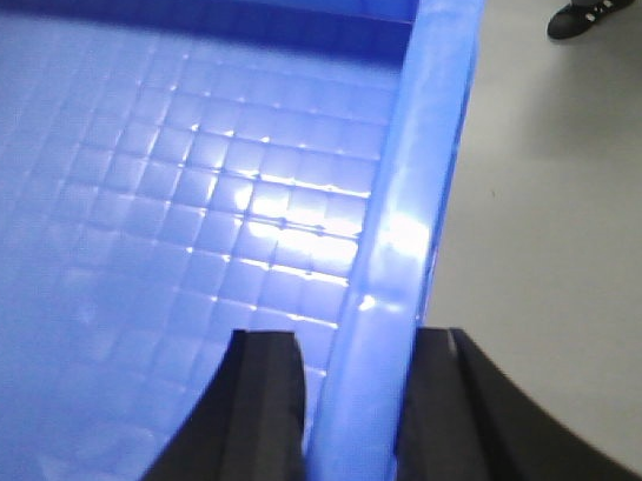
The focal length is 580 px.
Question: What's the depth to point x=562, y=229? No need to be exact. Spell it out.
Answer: fifty-one inches

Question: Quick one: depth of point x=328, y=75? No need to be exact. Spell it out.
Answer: eleven inches

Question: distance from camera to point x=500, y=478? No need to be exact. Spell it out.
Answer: three inches

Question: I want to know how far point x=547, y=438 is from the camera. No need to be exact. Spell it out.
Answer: three inches

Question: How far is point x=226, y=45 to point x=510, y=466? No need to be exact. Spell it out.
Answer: twelve inches

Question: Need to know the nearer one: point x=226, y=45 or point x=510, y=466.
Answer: point x=510, y=466

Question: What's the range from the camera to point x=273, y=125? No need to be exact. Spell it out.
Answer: twelve inches

